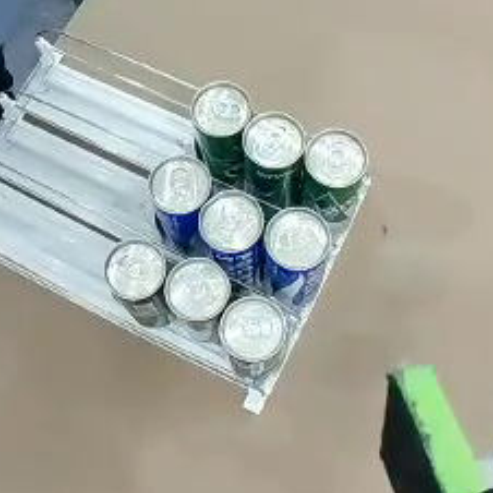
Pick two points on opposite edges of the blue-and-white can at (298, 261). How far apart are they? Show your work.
Physical size ≈ 4.7 cm
Opposite edges: (267, 261), (328, 261)
Size in the image = 328 - 267 = 61 px
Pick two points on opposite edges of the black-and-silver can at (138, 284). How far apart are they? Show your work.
Physical size ≈ 4.4 cm
Opposite edges: (110, 286), (165, 283)
Size in the image = sqrt((165 - 110)^2 + (286 - 283)^2) = 55 px
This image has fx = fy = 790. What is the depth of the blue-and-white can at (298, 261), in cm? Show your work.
Distance from the camera = focal length * physical size / size in the image = 790 * 4.7 / 61 = 60.9 cm
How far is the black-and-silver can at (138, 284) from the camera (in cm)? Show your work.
Distance from the camera = focal length * physical size / size in the image = 790 * 4.4 / 55 = 63.2 cm
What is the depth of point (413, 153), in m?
0.770
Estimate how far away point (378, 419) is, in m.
0.669
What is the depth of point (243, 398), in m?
0.692
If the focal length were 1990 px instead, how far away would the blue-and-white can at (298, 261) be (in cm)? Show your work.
Distance from the camera = focal length * physical size / size in the image = 1990 * 4.7 / 61 = 153.3 cm
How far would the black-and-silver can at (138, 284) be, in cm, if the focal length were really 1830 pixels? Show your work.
Distance from the camera = focal length * physical size / size in the image = 1830 * 4.4 / 55 = 146.4 cm
